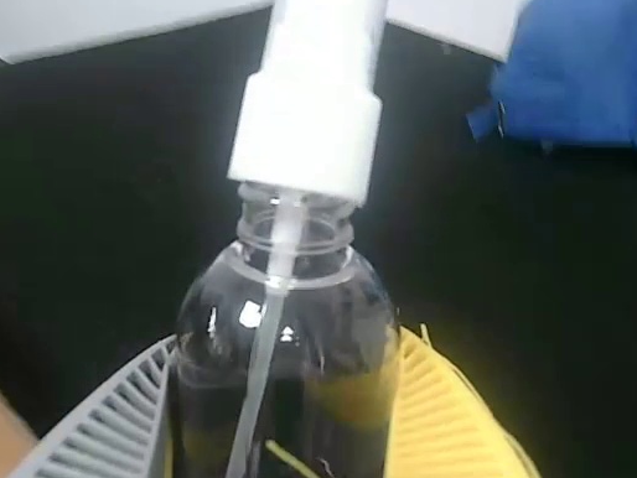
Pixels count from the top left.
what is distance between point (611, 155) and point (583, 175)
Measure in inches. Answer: 1.9 in
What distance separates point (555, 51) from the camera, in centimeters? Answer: 37.3 cm
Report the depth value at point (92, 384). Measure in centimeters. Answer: 21.8 cm
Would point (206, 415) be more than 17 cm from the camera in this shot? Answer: no
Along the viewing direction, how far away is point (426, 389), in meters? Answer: 0.107 m
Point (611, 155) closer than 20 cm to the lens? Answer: no
